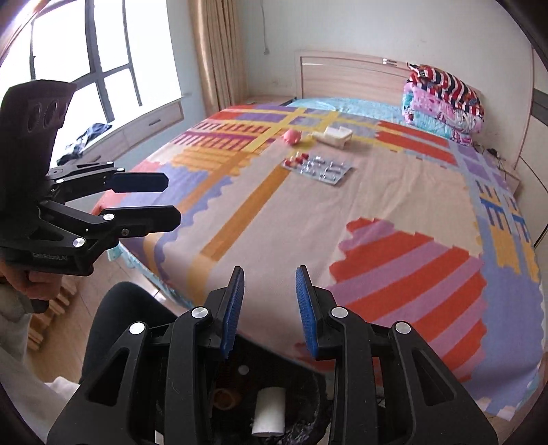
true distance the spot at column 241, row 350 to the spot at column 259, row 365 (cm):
4.8
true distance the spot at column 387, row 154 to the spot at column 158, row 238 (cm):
36.8
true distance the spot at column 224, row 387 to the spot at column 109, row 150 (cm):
148.7
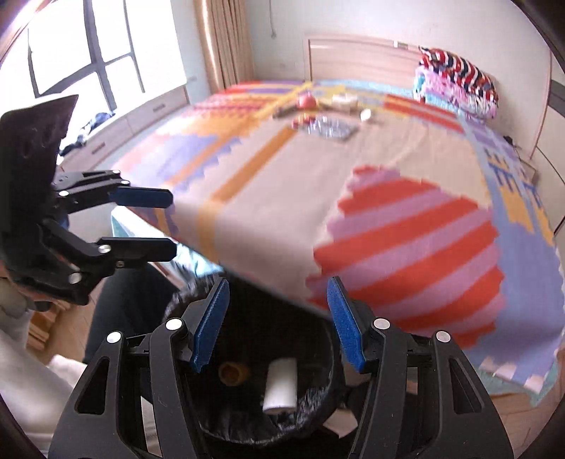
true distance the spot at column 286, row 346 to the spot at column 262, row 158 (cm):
30.5
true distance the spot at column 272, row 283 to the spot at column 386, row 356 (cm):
14.7
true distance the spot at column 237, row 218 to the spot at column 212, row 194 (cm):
5.3
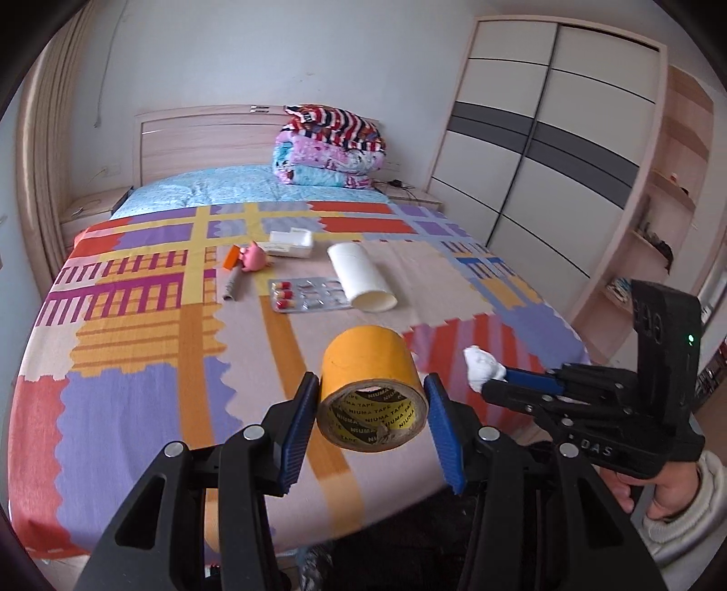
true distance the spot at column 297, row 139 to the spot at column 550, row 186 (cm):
160.0
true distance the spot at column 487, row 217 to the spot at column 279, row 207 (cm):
187.1
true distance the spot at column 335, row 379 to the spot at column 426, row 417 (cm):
4.1
